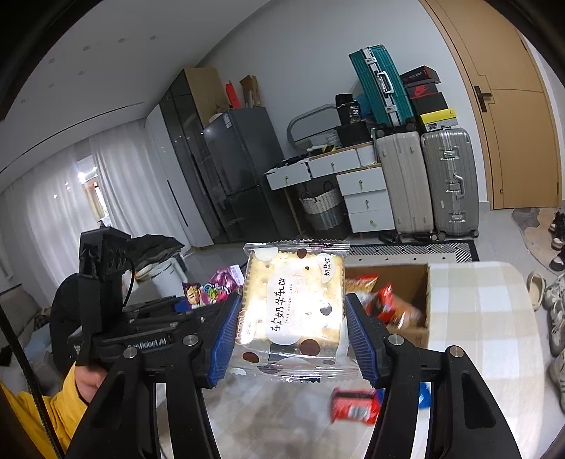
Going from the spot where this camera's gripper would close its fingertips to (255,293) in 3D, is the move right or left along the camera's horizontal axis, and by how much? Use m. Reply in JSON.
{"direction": "left", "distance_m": 0.020}

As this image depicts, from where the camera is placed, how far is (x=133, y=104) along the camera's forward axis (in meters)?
1.889

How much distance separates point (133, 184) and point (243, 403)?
3.466 metres

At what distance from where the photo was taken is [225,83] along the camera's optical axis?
78.90 inches

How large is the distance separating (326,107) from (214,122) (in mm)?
1072

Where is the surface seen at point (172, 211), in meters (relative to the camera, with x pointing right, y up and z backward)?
(-1.901, 0.532, -3.034)

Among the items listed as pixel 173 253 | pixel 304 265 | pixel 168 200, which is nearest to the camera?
pixel 304 265

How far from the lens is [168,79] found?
1.811 metres

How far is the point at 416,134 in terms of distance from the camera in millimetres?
1067

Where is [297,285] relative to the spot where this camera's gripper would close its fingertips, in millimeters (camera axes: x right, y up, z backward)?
(2, 15, 17)

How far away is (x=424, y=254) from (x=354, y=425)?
1.256 metres

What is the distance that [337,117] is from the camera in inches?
63.47

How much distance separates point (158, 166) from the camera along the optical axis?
2725mm

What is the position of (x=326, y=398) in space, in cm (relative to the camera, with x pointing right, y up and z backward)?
(5.5, -24.4, -27.8)

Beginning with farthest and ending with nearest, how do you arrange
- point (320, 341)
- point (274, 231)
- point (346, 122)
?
point (274, 231) → point (346, 122) → point (320, 341)

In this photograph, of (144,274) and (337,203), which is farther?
(337,203)

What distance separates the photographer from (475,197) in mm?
971

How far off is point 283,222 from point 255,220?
0.300 metres

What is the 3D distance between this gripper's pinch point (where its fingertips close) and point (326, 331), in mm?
36

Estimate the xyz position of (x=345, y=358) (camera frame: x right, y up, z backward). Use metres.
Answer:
(0.026, -0.055, -0.092)

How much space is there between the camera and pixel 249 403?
306mm

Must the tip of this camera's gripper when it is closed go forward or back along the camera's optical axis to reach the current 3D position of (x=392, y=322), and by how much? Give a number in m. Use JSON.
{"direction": "forward", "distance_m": 0.131}

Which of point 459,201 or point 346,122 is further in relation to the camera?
point 346,122

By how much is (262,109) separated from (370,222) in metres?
1.555

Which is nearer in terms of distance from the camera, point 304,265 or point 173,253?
point 304,265

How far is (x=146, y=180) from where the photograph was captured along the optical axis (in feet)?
8.947

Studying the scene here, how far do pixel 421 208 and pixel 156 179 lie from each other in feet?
11.480
